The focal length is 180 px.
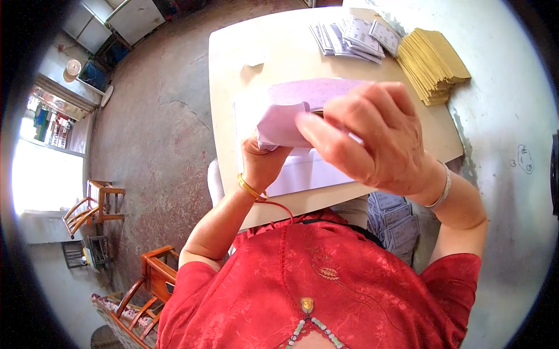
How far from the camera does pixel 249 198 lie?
289mm

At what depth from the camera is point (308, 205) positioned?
1.390ft

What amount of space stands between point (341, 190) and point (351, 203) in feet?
0.522

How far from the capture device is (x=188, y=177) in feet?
3.670

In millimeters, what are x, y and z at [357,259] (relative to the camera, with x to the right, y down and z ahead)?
(94, 117, 224)

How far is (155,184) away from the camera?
114.7cm

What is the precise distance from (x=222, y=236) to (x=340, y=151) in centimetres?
27.7

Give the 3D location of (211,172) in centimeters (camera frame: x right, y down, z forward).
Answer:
(-28.4, -1.5, 59.1)

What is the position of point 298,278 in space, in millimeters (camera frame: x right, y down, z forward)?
(9, 133, 208)

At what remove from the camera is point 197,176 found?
1.122 m

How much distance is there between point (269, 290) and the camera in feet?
0.619

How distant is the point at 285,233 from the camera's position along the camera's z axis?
300mm

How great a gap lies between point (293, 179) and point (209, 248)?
0.241 m

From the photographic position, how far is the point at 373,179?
0.382ft

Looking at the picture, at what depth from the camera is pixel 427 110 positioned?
450 millimetres

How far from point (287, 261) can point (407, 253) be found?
104.7cm
